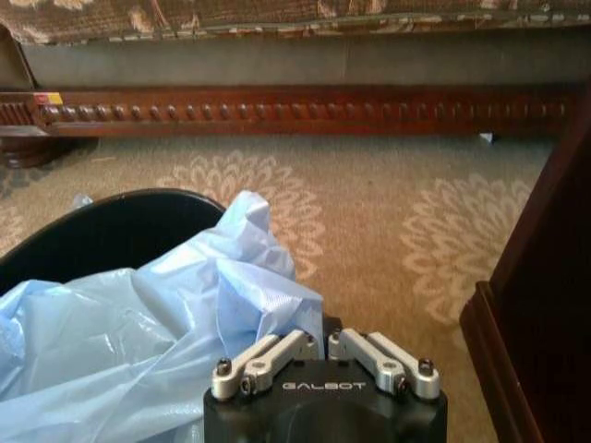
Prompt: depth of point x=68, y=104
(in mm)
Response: 648 mm, roughly.

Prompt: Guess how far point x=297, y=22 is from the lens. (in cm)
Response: It's 49.7 cm away.

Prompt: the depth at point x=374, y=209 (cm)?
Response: Maybe 64.2 cm.

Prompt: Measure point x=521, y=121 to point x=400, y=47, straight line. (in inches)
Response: approx 12.2 in

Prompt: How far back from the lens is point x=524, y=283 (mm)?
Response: Estimated at 369 mm.

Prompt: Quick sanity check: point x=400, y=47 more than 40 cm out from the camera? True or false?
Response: True

